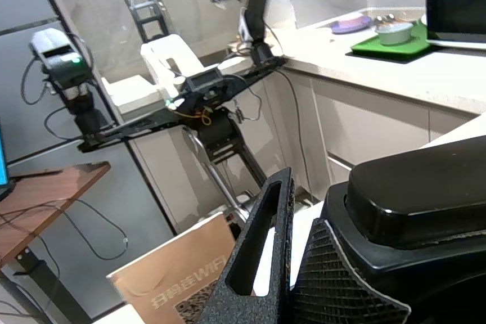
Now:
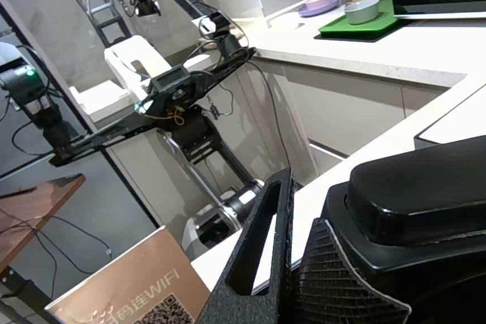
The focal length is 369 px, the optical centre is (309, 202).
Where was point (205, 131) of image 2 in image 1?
[229, 133]
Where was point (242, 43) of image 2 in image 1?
[274, 52]
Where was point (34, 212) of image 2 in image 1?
[59, 193]
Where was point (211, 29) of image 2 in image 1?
[247, 36]
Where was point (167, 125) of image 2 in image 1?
[194, 123]
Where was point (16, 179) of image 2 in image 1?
[43, 160]
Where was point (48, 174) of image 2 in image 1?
[73, 159]
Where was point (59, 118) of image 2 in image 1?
[92, 106]
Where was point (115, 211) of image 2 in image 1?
[130, 203]
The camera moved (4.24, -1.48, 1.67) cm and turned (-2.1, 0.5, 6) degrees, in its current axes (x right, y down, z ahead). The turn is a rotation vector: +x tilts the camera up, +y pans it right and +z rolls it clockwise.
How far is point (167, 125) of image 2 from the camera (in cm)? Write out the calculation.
Match in image 1: (194, 123)
Lens distortion: small
Without the rotation = (194, 123) rotated by (2.1, -0.5, -6) degrees = (181, 121)
Disparity in x = 181 - 167 = 14 px
Pixels from centre = 181 - 309 = -128 px
Depth = (focal length * move right - pixels from centre * move ahead) / disparity = (369 * 4.24 - (-128) * 1.67) / 14 = (1564.56 - (-213.76)) / 14 = 1778.32 / 14 = 127.0 cm
